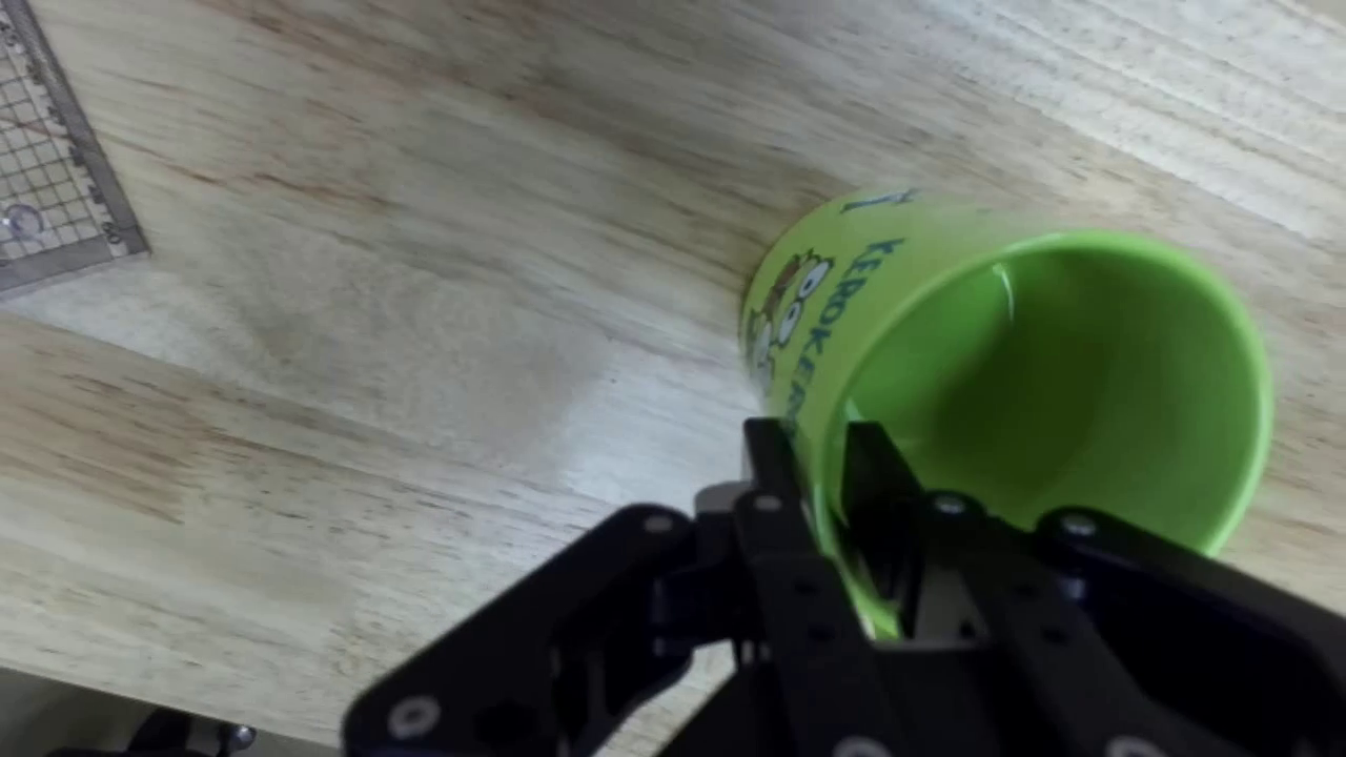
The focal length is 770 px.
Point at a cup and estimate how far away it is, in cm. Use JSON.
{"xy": [1044, 350], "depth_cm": 20.9}
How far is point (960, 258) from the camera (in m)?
0.13
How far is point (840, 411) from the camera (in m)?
0.14
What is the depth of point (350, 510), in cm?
23.8
